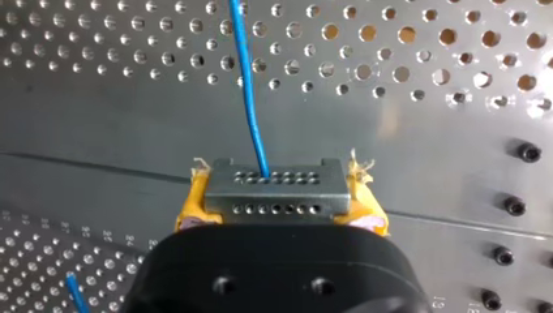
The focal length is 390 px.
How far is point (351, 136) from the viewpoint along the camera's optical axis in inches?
8.97

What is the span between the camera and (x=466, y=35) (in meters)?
0.198

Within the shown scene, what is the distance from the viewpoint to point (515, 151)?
20.6 centimetres

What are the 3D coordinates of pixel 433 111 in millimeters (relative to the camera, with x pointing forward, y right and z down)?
(212, 86, -27)

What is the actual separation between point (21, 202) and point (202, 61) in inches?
7.92

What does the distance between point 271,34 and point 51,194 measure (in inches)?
8.48

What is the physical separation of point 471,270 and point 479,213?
36mm

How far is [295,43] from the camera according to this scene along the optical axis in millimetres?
222

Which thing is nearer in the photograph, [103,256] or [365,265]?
[365,265]

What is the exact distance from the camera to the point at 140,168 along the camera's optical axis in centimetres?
27.6

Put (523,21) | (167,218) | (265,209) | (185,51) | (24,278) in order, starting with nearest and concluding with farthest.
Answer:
(265,209) < (523,21) < (185,51) < (167,218) < (24,278)

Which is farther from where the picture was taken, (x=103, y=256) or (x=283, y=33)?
(x=103, y=256)

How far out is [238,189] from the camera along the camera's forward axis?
0.119m

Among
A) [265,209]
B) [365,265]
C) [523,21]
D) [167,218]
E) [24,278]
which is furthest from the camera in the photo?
[24,278]

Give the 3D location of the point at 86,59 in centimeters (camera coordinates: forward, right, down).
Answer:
(26.3, -12.6, -6.8)

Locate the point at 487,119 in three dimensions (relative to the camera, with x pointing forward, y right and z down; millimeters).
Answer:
(206, 111, -22)

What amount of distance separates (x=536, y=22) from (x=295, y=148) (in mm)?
138

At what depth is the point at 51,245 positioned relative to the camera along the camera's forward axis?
322 mm

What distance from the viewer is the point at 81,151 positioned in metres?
0.286

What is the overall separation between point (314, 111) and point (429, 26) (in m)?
0.074

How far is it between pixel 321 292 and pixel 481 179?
0.573 feet

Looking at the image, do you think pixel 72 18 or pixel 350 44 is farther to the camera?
pixel 72 18

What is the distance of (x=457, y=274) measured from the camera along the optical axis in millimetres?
233
